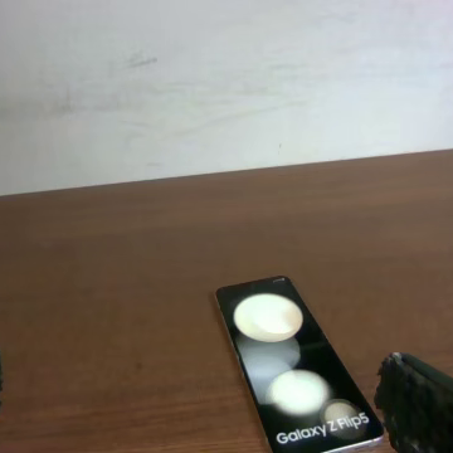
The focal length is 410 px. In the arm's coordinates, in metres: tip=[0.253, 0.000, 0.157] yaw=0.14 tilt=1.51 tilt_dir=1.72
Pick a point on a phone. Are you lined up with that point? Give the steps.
Phone: at (318, 419)
Spot straight below the gripper: below the picture
Error right in the picture ≈ 0.059 m
Error up in the picture ≈ 0.099 m
Picture right, in the arm's axes = (cos(yaw), sin(yaw)) = (cos(0.14), sin(0.14)) = (0.990, 0.140)
Picture up, in the arm's axes = (-sin(yaw), cos(yaw)) = (-0.140, 0.990)
Move = error right · picture right + error up · picture up = 0.059 · (0.990, 0.140) + 0.099 · (-0.140, 0.990) = (0.045, 0.106) m
Goal = tip + move = (0.253, 0.000) + (0.045, 0.106) = (0.298, 0.106) m
Distance to move = √(0.045² + 0.106²) = 0.115 m
Lined up (within 0.02 m)? 0.115 ≥ 0.02, so no
